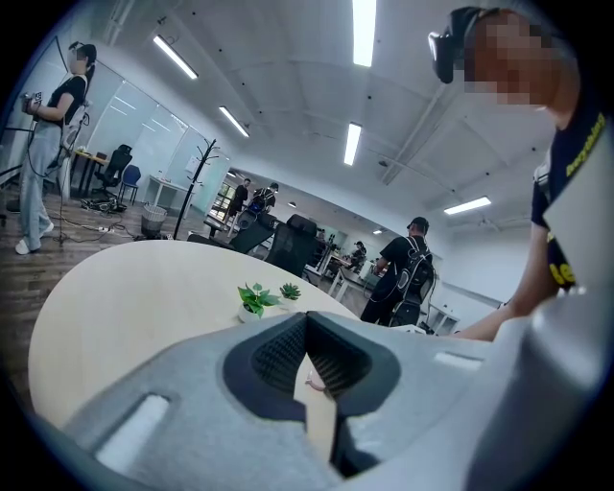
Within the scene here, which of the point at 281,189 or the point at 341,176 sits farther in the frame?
the point at 281,189

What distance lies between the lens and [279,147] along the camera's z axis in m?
4.26

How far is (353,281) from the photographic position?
5.239 feet

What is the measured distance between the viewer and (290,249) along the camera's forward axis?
1557 millimetres

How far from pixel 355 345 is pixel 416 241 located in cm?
148.9

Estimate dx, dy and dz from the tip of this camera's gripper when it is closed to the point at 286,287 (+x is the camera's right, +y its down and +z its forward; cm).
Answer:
(-7.7, 10.7, 37.3)

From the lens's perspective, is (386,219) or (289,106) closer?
(289,106)

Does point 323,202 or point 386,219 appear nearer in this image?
point 386,219

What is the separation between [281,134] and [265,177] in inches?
60.88

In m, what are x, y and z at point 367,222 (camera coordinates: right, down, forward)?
(1.972, -0.572, 4.414)

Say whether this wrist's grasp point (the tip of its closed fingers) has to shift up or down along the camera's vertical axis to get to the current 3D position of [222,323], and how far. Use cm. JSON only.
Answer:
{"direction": "down", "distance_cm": 13.7}

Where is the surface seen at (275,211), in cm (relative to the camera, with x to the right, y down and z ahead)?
(-106.5, -102.6, 493.9)

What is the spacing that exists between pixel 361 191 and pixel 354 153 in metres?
1.64

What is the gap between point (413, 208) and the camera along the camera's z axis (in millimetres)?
3722

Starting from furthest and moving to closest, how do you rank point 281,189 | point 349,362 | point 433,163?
point 281,189 > point 433,163 > point 349,362

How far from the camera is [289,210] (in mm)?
4843

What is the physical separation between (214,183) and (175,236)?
11.452 ft

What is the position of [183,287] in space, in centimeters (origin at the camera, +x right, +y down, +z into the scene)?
(-32.9, 12.5, 31.0)

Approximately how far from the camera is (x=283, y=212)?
4883 millimetres

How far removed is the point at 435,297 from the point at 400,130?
4229 millimetres

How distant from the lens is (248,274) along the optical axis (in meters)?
0.59

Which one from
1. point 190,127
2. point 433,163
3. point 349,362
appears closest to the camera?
point 349,362

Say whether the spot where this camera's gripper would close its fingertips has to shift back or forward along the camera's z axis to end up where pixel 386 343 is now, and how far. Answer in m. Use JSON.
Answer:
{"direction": "back", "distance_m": 0.057}

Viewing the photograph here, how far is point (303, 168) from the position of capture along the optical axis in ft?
13.74

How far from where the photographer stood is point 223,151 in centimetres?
416.9

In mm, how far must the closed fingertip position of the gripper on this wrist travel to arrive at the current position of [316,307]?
529

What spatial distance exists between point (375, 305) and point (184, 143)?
5484mm
